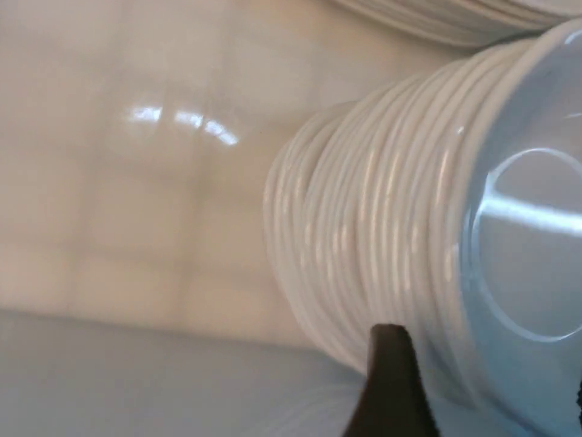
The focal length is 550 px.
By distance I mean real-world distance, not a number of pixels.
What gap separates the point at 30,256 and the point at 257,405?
12.8 cm

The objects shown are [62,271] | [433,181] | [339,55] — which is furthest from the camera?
[339,55]

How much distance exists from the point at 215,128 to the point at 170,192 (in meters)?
0.04

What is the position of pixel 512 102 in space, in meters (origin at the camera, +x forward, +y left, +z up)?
(0.155, -0.063, 0.033)

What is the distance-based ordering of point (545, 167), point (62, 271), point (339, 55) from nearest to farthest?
point (545, 167) → point (62, 271) → point (339, 55)

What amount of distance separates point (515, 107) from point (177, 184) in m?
0.15

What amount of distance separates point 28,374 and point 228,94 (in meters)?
0.15

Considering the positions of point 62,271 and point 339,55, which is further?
point 339,55

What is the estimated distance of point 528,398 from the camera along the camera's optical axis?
0.538 feet

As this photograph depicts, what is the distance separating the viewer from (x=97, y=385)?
0.793 feet

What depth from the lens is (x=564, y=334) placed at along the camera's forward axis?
0.19 m

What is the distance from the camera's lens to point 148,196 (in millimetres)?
248

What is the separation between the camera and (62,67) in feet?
0.76

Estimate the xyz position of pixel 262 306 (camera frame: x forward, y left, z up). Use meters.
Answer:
(0.271, 0.014, -0.044)

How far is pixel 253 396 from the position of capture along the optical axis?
10.75 inches

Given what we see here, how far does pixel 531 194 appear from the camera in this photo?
184 millimetres

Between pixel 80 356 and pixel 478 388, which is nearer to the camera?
pixel 478 388

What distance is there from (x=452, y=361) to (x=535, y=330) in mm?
51

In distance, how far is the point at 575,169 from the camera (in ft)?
0.63

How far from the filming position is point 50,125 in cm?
23.1

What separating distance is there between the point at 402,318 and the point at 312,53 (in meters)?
0.17

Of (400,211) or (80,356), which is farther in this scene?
(80,356)

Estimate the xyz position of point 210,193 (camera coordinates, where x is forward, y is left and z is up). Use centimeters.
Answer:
(26.0, 3.8, 1.2)
